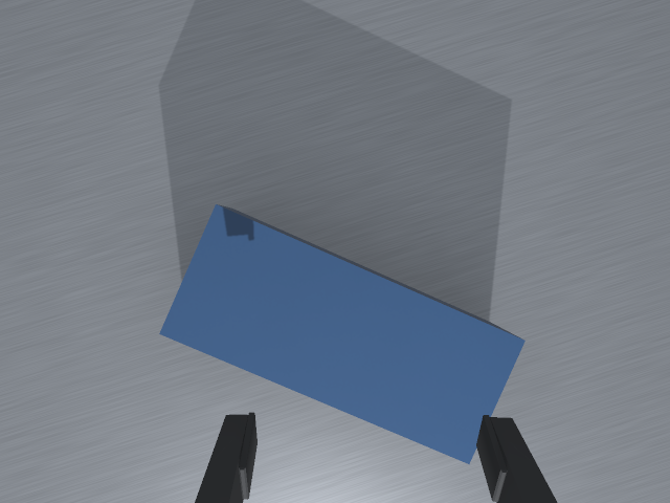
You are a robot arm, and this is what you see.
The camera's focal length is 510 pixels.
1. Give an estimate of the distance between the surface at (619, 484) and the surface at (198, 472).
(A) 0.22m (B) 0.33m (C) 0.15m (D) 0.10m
C
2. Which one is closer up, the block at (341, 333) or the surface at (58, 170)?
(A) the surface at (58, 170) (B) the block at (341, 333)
B
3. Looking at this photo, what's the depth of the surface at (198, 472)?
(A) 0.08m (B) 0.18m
B
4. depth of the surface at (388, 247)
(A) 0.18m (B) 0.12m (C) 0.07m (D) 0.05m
A
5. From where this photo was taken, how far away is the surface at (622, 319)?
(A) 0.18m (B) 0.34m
A
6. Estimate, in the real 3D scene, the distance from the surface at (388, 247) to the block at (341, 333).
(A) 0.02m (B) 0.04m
B
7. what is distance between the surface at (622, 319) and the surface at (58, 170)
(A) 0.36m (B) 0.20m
B
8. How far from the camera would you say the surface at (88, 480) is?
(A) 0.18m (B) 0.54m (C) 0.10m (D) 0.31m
A
